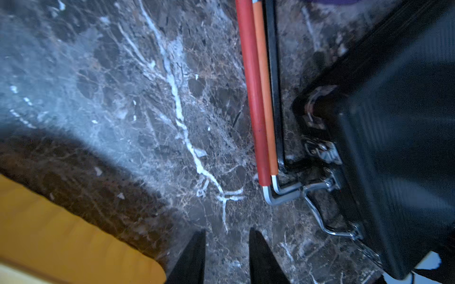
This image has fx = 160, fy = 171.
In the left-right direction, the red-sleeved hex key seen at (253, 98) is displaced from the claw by 1.0 in to the right.
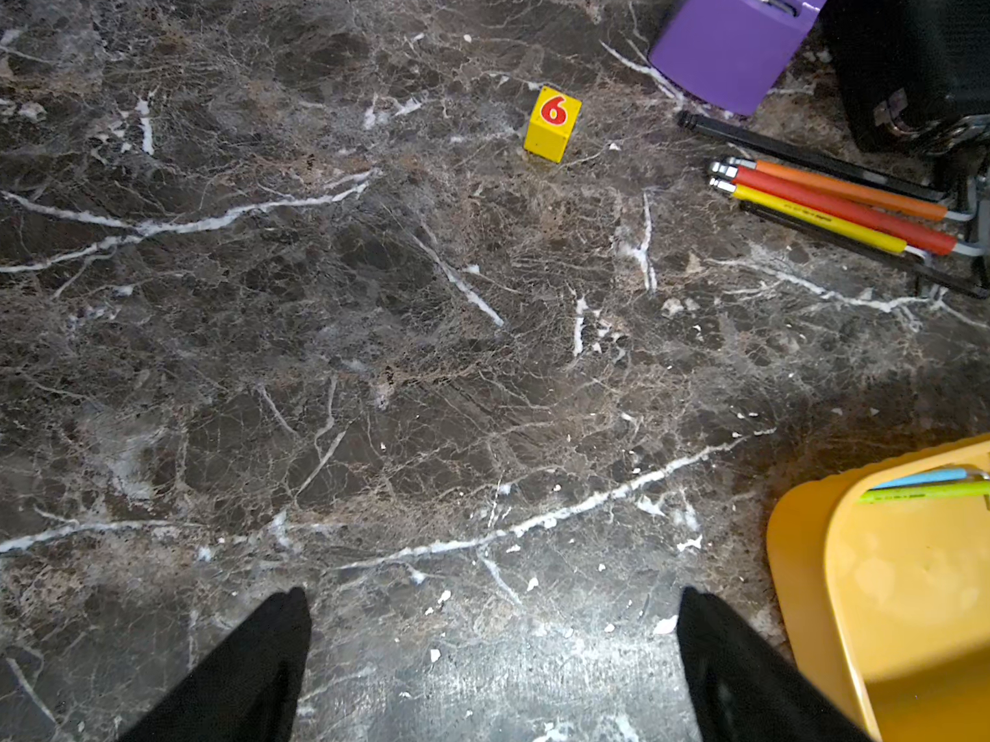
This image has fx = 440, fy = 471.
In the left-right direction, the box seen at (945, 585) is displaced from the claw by 11.8 in to the right.
